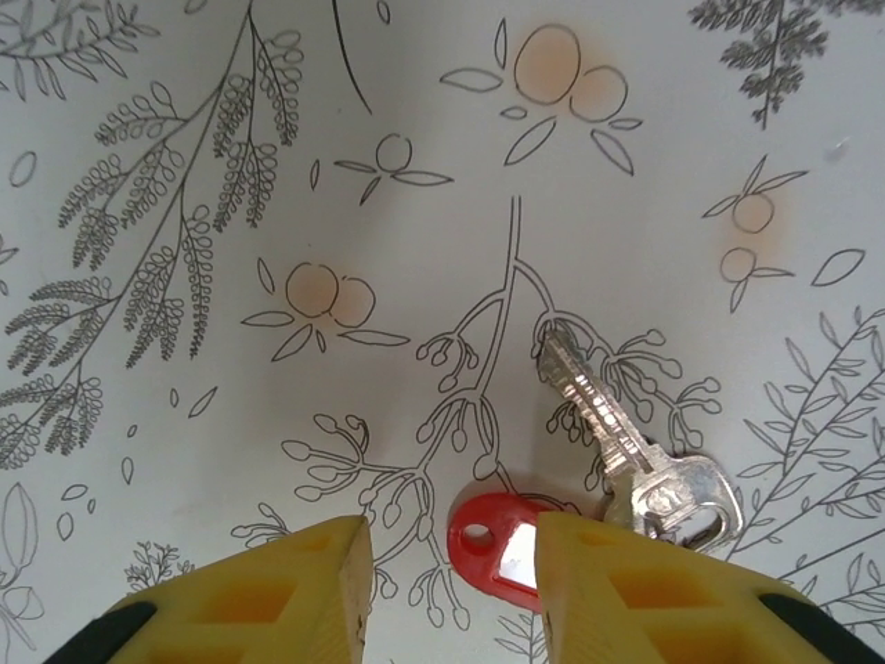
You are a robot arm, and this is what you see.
What's the lateral misalignment of the red-tagged key relative to the jaws (millimetres)? No need to be exact.

8 millimeters right

What is the forward (approach-axis) distance from the jaw tips to the red-tagged key (millimetres)? No need to be exact.

11 millimeters

